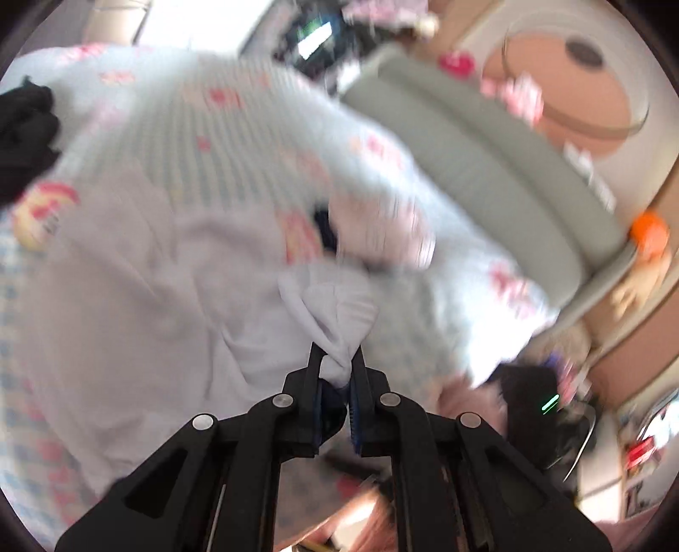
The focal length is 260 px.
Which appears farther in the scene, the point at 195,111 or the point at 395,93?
the point at 395,93

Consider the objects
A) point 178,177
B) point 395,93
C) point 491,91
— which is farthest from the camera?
point 395,93

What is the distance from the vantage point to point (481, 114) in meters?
0.73

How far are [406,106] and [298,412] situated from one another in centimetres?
122.8

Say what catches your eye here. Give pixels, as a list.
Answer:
- crumpled black garment (23, 136)

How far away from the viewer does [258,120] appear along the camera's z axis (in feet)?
1.88

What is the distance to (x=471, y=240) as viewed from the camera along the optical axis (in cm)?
59.9

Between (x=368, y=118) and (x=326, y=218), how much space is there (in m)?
0.91

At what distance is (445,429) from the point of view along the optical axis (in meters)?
0.07

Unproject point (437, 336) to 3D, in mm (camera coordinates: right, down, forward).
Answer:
(162, 84, 380)

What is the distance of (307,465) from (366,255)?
0.30m

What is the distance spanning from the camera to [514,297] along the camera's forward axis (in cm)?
49.2

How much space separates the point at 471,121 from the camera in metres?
0.77

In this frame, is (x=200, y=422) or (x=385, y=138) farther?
(x=385, y=138)

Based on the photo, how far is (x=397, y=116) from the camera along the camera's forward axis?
3.092 ft

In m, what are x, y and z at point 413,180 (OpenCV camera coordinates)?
(0.241, -0.307, 0.716)

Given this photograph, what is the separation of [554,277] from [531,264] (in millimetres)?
88

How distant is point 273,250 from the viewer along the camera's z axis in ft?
1.04
